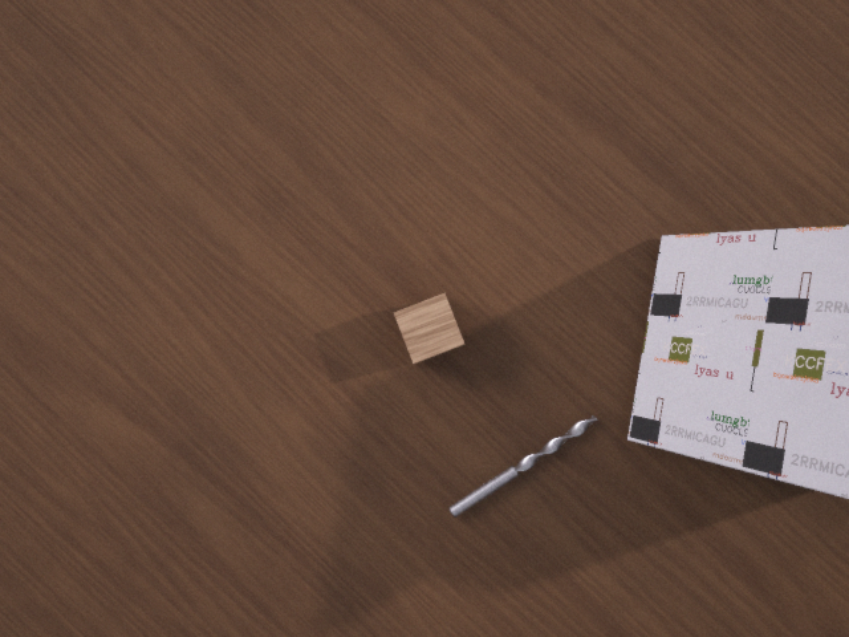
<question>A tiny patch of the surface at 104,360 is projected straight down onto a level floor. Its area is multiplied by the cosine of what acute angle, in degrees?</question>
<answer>0°</answer>
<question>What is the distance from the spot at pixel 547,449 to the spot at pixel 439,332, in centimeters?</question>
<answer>7.4 centimeters</answer>
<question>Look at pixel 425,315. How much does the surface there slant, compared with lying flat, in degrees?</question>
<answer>0°</answer>
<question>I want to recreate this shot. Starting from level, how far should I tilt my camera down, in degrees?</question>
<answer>87°</answer>
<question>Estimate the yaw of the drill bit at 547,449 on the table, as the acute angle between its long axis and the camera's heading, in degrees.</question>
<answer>57°</answer>
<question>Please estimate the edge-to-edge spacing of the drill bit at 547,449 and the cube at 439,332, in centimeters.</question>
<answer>5.8 centimeters</answer>
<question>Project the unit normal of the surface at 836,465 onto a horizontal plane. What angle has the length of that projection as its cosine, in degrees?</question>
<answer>32°</answer>
